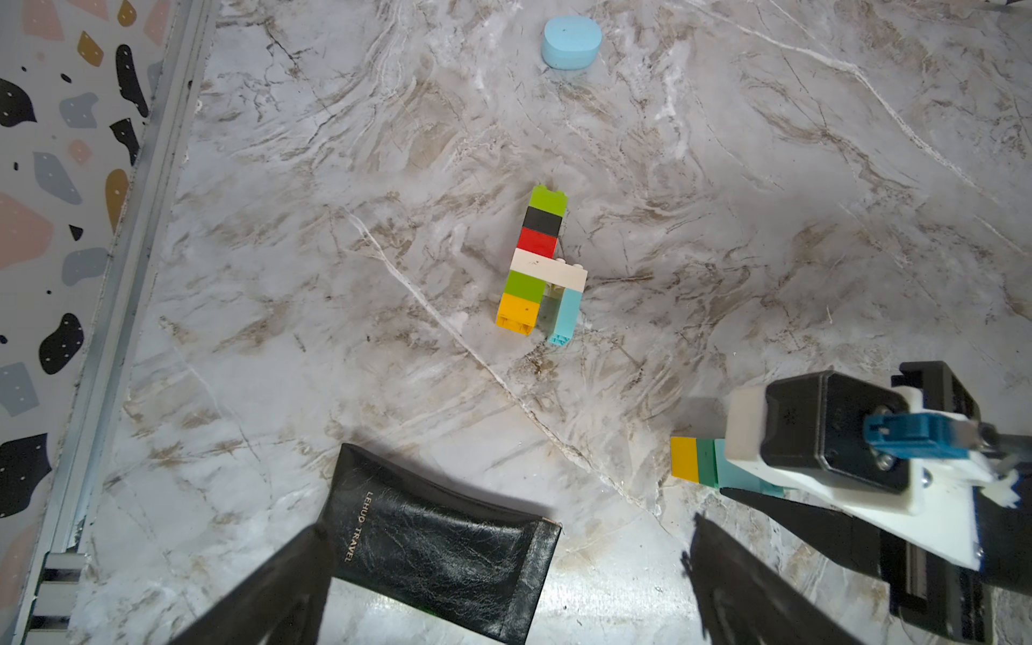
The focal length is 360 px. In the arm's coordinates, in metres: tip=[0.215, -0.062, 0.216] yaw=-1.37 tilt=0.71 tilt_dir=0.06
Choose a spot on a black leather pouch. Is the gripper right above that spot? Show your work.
Black leather pouch: pixel (446, 552)
Where the gripper would land: (480, 464)
Error right in the image ≈ -0.025 m
Error up in the image ≈ -0.055 m
Image right, in the arm's axes = (cos(yaw), sin(yaw)) = (cos(-1.37), sin(-1.37)) = (0.199, -0.980)
Image up, in the arm's axes = (-sin(yaw), cos(yaw)) = (0.980, 0.199)
Move = error right × image right + error up × image up = -0.025 × (0.199, -0.980) + (-0.055) × (0.980, 0.199) = (-0.059, 0.014) m
New position = tip + move = (0.215, -0.062) + (-0.059, 0.014) = (0.156, -0.048) m
Length of the move = √((-0.059)² + 0.014²) = 0.061 m
Lined up (within 0.02 m)? 0.061 ≥ 0.02, so no
